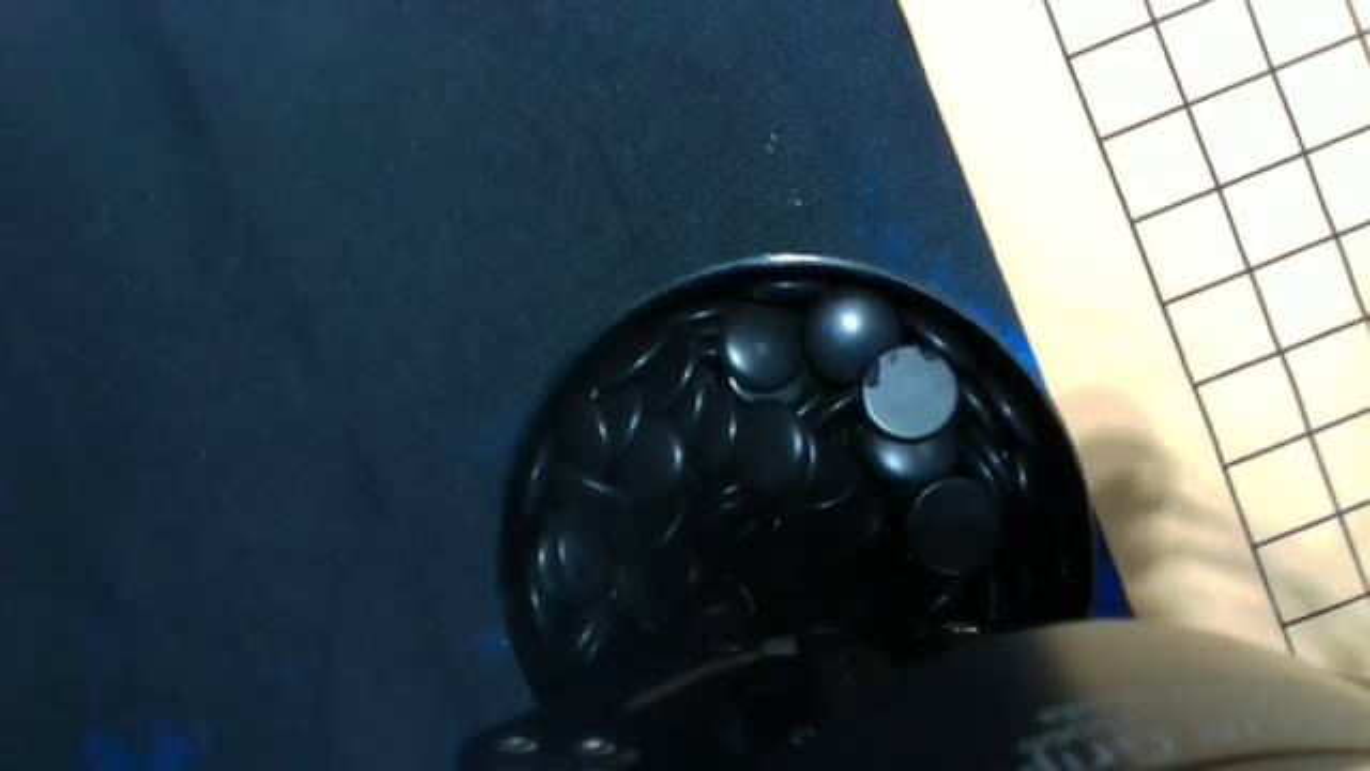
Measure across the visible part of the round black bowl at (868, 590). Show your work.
True size ~ 12.2 cm
Opposite edges: (509, 492), (1069, 439)
Apparent size = sqrt((1069 - 509)**2 + (492 - 439)**2) = 563 px
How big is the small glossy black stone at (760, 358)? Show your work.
True size ~ 1.9 cm
Opposite edges: (760, 305), (760, 390)
Apparent size = 390 - 305 = 85 px
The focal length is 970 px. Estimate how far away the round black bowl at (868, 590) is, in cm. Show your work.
Distance = focal length * true size / apparent size = 970 * 12.2 / 563 = 21.0 cm
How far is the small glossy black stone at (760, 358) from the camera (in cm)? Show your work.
Distance = focal length * true size / apparent size = 970 * 1.9 / 85 = 21.7 cm
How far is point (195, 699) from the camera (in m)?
0.270
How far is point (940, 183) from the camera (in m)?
0.253
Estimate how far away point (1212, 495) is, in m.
0.255
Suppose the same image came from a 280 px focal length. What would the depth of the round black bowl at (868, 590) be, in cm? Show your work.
Distance = focal length * true size / apparent size = 280 * 12.2 / 563 = 6.1 cm
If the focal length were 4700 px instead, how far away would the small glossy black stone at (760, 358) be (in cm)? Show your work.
Distance = focal length * true size / apparent size = 4700 * 1.9 / 85 = 105.1 cm
